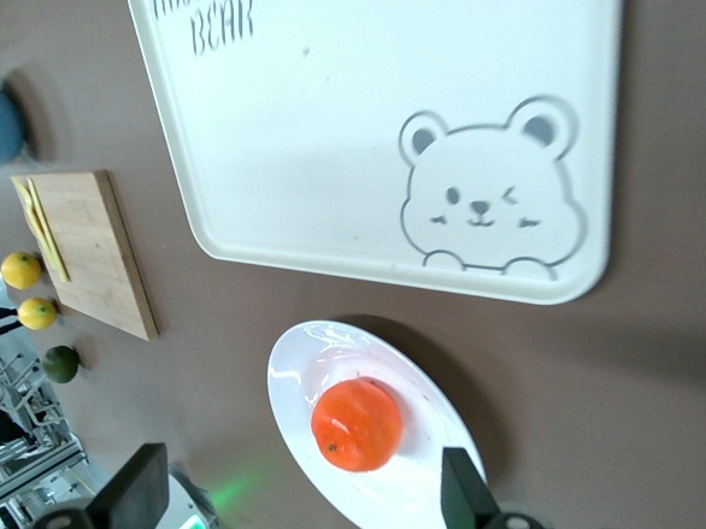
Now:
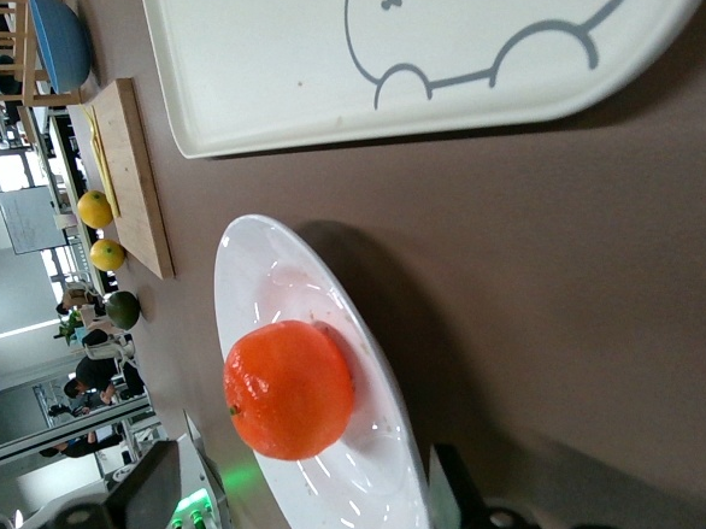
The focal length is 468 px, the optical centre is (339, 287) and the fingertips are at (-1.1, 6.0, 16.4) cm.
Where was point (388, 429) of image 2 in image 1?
[428, 438]
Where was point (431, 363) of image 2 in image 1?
[460, 399]
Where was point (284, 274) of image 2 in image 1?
[338, 351]
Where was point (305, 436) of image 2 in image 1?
[380, 455]
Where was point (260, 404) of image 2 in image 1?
[356, 440]
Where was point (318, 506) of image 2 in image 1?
[366, 498]
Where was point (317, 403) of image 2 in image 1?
[388, 433]
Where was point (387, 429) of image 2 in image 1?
[427, 439]
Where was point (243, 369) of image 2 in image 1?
[339, 419]
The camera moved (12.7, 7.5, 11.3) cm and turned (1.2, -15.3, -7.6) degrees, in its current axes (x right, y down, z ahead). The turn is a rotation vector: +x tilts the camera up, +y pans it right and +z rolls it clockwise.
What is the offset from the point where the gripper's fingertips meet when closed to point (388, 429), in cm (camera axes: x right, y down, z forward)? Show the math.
Same point in image 1: (428, 438)
Lens distortion: small
Without the rotation = (428, 438) rotated by (-1.2, 15.3, 7.6) degrees = (544, 483)
Shift in x = 544 - 388 = 156 px
Pixels from centre = 544 - 339 = 205 px
Depth = (focal length * move right - pixels from centre * move ahead) / shift = (468 * 12.7 - 205 * 11.3) / 156 = (5943.6 - 2316.5) / 156 = 3627.1 / 156 = 23.3 cm
Right of the camera = (x - centre x) * depth / focal length = (388 - 339) * 23.3 / 468 = 2.4 cm
Down from the camera = (y - centre y) * depth / focal length = (429 - 287) * 23.3 / 468 = 7.1 cm
From the fingertips = (right, down, depth) - fingertips = (2.4, 7.1, 23.3) - (-1.1, 6.0, 16.4) = (3.5, 1.1, 6.9) cm
Between the fingers? no
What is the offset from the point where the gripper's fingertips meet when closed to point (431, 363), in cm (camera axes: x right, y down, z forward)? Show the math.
Same point in image 1: (460, 399)
Lens distortion: small
Without the rotation = (460, 399) rotated by (-1.2, 15.3, 7.6) degrees = (588, 448)
Shift in x = 588 - 431 = 157 px
Pixels from centre = 588 - 339 = 249 px
Depth = (focal length * move right - pixels from centre * move ahead) / shift = (468 * 12.7 - 249 * 11.3) / 157 = (5943.6 - 2813.7) / 157 = 3129.9 / 157 = 19.9 cm
Right of the camera = (x - centre x) * depth / focal length = (431 - 339) * 19.9 / 468 = 3.9 cm
Down from the camera = (y - centre y) * depth / focal length = (363 - 287) * 19.9 / 468 = 3.2 cm
From the fingertips = (right, down, depth) - fingertips = (3.9, 3.2, 19.9) - (-1.1, 6.0, 16.4) = (5.0, -2.8, 3.5) cm
Between the fingers? no
